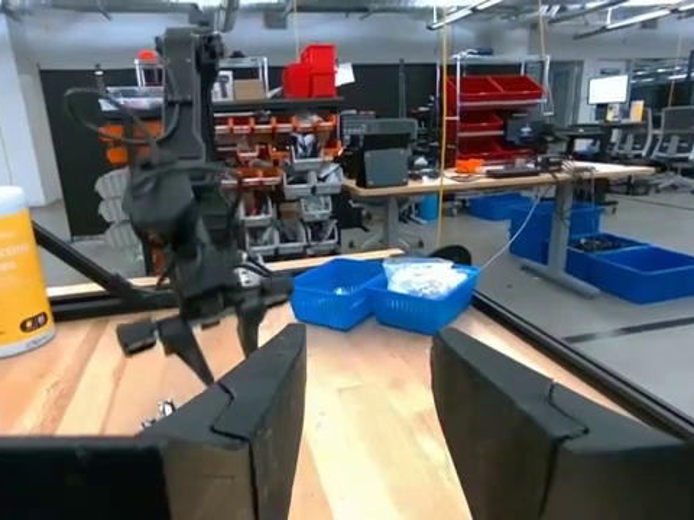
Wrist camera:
<question>Pixel (509, 435) and pixel (298, 116): which one is nearer to the camera?</question>
<answer>Pixel (509, 435).</answer>
<question>What's the depth to pixel (641, 135)? Measure in centimeters. Round it. Say it as you would aloud.</question>
<answer>Five hundred twenty-eight centimetres.</answer>
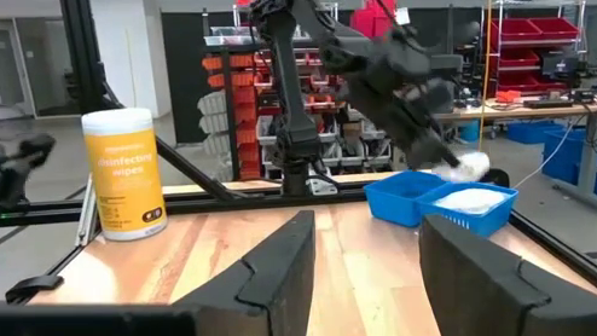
<question>Pixel (68, 319) and pixel (69, 213): which one is nearer to the camera?</question>
<answer>Pixel (68, 319).</answer>
<question>What's the depth to pixel (533, 70)? Measure in centimeters. Round it. Say it as you would aloud.</question>
<answer>Three hundred thirty-six centimetres.</answer>
